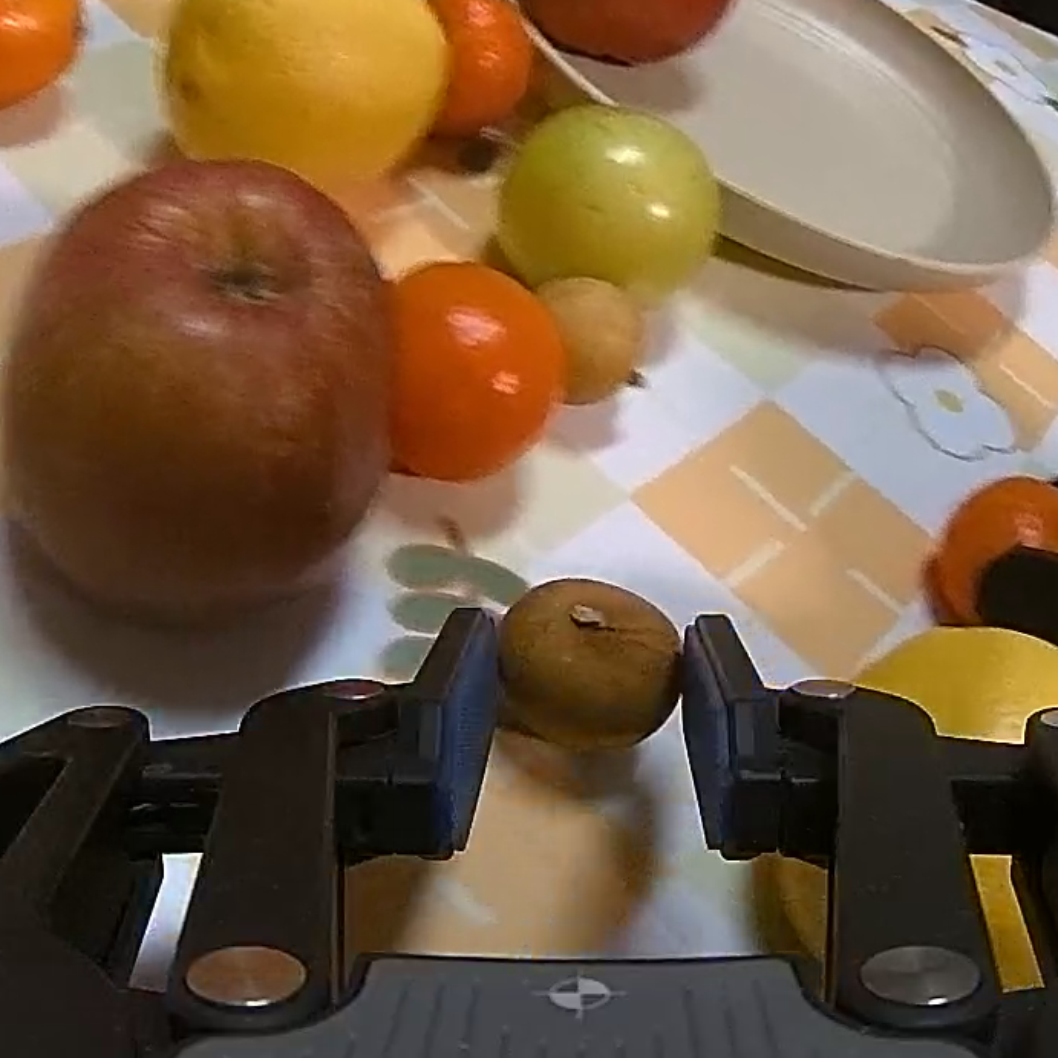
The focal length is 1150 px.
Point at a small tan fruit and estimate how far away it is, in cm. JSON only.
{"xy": [591, 657], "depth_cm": 14.8}
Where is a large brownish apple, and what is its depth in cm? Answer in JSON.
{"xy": [201, 346], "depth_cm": 13.8}
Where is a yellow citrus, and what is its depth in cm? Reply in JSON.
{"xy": [302, 55], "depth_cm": 21.0}
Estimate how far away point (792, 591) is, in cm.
22.3
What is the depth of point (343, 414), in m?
0.15
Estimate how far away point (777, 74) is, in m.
0.38
